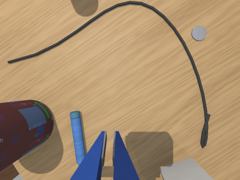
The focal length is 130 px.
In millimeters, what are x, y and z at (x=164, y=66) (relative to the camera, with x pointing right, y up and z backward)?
(71, 37, -211)

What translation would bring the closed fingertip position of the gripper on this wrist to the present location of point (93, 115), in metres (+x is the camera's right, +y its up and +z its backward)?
(-0.032, 0.005, -0.075)

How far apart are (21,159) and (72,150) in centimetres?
8.5

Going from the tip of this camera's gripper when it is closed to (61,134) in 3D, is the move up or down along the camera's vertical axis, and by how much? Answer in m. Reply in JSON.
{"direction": "down", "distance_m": 0.026}

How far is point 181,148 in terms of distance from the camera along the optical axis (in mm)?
211

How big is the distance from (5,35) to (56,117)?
15.8cm

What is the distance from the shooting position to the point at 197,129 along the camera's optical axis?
0.690 ft

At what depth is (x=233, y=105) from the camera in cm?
20.9

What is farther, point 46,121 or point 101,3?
point 101,3

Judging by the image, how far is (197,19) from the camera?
0.210 meters

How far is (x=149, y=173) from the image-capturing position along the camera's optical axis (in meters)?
0.212

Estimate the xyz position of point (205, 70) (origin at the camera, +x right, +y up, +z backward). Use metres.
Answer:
(0.133, 0.030, -0.210)

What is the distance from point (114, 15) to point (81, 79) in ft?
0.375

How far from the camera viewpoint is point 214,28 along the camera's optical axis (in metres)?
0.209

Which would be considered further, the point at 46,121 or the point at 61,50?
the point at 61,50

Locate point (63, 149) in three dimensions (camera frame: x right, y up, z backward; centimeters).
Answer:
(-9.1, -9.6, -21.5)

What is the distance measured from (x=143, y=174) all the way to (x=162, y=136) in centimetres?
6.9

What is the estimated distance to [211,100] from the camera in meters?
0.210

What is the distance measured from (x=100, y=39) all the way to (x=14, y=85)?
158 mm

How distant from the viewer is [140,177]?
21.2cm

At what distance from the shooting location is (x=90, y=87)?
0.214 m

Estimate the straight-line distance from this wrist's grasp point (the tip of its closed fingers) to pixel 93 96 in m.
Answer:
0.089

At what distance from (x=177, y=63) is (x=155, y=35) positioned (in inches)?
2.22
